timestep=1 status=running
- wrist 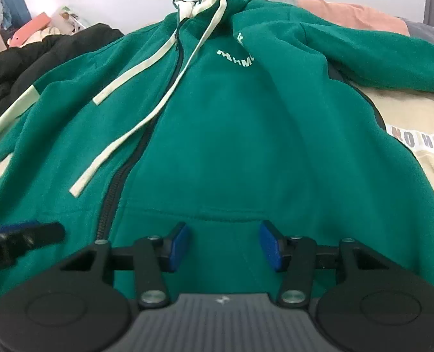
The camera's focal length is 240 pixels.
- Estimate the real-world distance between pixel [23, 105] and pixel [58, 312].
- 536 mm
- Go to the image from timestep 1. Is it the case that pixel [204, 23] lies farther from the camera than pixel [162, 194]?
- Yes
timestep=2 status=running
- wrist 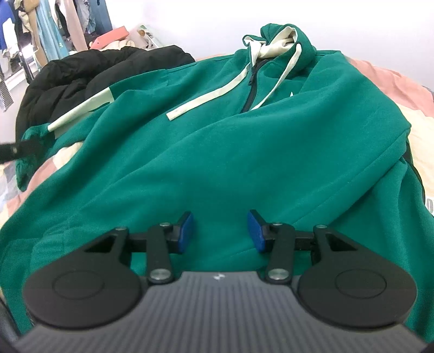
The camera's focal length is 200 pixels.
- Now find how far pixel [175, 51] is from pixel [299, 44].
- 432 mm
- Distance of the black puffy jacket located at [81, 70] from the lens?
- 514 mm
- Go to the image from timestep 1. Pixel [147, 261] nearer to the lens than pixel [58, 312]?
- No
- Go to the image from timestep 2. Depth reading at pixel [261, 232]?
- 96 mm
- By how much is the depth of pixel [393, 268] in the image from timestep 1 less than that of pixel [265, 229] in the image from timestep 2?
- 37 mm
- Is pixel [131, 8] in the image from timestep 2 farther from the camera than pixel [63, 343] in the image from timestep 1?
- Yes
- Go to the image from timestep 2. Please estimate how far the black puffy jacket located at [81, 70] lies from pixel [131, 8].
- 1504 mm
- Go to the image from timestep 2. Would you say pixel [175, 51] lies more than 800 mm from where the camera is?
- No
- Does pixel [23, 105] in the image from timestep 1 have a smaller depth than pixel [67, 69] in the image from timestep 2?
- Yes
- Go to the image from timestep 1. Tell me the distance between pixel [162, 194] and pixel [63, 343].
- 156 mm
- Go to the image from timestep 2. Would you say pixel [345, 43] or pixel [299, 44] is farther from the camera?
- Pixel [345, 43]
